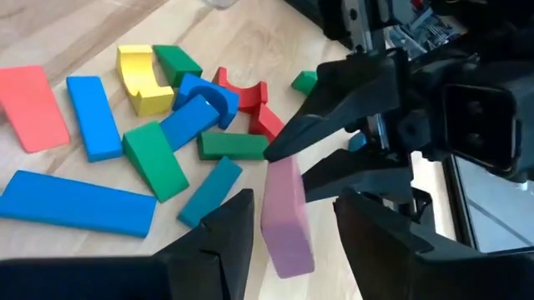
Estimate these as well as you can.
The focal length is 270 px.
Is it untrue that the pink block @ x=284, y=217 is not right of the yellow block @ x=151, y=96?
A: no
B: yes
B
Which side, left or right, should the arm veer to deliberately nudge the yellow block @ x=151, y=96?
A: left
B: right
A
If something is placed just left of the long blue block @ x=48, y=199 in the picture, is it on the side of the long blue block @ x=48, y=199 that faces the pink block @ x=284, y=217?
A: no
B: yes
A
To make 'the yellow block @ x=151, y=96 is ___ the camera than the pink block @ x=284, y=217' false, which would you put in the blank, farther from or closer to?
A: closer to
B: farther from
A
If the long blue block @ x=48, y=199 were perfectly sharp in this shot, would any blur on the pink block @ x=284, y=217 come from it being in front of the focus or behind the focus?
A: behind the focus
B: in front of the focus
B
